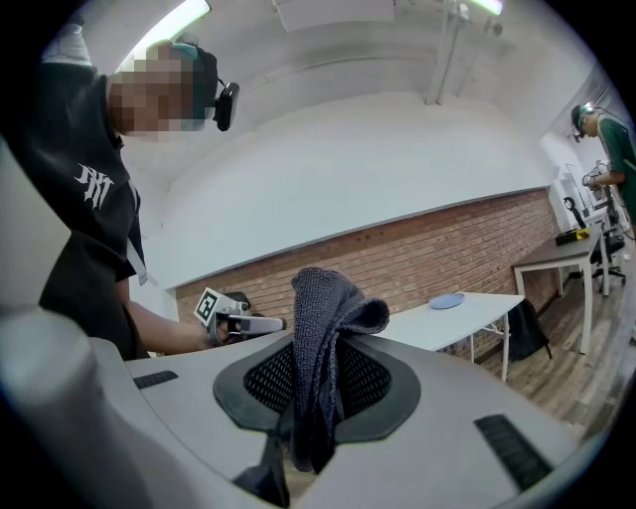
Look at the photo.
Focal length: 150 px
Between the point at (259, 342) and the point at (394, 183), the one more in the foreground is the point at (259, 342).
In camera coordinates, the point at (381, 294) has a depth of 1.05 m.
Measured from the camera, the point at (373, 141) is 1.11 m away.
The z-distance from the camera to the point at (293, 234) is 1.09 m.
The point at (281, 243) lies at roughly 1.10 m from the camera.
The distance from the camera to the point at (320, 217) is 1.08 m.
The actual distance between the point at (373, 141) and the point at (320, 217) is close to 0.88 m.
